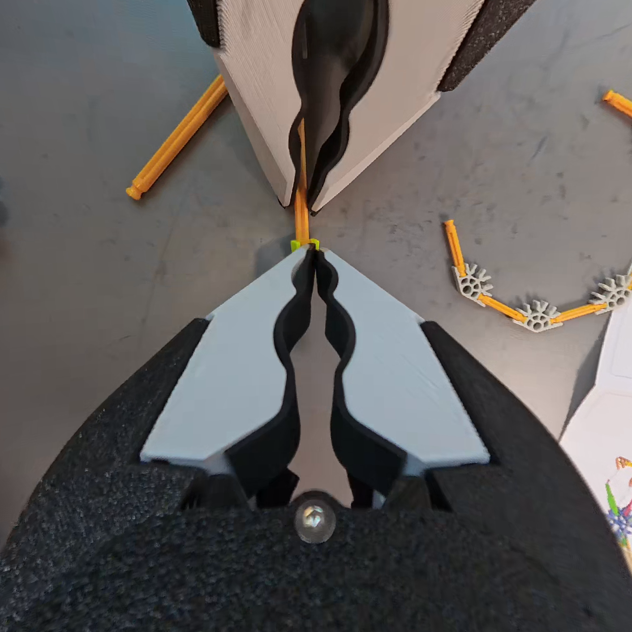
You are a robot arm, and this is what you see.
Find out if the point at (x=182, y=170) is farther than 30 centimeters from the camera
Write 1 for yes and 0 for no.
0
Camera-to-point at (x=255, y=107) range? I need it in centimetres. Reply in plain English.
It's about 10.0 centimeters away.
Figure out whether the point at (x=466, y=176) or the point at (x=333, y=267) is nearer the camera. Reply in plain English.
The point at (x=333, y=267) is closest.
